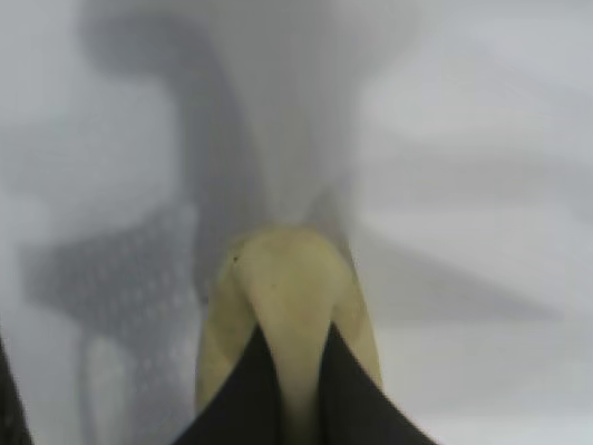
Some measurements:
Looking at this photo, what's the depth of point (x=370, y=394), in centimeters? Depth: 8.9 cm.
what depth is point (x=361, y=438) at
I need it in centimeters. It's about 7.6 cm away.
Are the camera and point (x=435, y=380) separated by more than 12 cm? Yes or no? Yes
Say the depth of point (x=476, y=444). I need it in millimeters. Approximately 195 mm.
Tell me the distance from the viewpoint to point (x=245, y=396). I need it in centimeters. It's roughly 8.8 cm from the lens.
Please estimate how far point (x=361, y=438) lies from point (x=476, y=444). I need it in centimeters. Roughly 13.7 cm in a straight line.
